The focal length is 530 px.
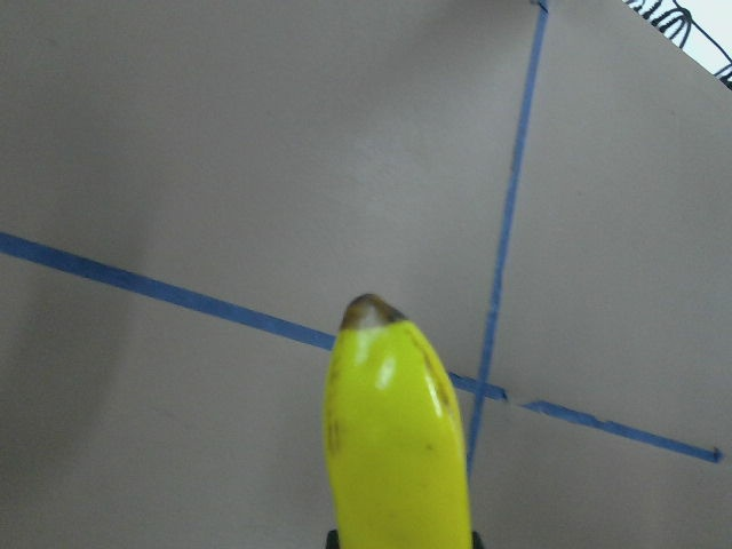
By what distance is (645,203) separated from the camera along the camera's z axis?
19.73 inches

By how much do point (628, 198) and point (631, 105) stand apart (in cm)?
9.2

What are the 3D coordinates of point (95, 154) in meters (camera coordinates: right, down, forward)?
(-0.147, -0.067, 0.288)

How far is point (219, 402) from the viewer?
30.6cm

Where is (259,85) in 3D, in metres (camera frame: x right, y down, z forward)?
(-0.068, -0.121, 0.335)

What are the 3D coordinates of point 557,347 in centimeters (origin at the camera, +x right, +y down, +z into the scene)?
(15.5, 5.7, 43.3)

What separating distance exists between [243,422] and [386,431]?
0.21 meters

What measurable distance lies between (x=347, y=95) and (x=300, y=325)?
0.16 metres

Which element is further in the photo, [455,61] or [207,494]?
[455,61]

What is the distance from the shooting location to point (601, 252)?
0.47 metres

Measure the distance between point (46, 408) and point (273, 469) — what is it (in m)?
0.13

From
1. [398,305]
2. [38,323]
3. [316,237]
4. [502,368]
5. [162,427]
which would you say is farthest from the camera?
[502,368]

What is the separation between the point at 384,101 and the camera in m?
0.38

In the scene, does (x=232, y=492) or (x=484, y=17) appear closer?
(x=232, y=492)

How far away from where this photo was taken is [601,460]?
0.44 metres

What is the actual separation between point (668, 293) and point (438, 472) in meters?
0.47

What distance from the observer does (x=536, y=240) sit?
17.04 inches

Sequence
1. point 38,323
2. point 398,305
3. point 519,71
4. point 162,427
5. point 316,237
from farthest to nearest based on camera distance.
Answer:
point 519,71
point 398,305
point 316,237
point 162,427
point 38,323

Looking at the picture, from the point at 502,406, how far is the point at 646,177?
0.27 m

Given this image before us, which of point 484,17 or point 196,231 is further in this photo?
point 484,17

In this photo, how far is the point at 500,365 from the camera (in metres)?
0.40

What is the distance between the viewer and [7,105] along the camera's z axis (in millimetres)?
271

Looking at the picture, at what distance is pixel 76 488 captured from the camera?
27.0 centimetres
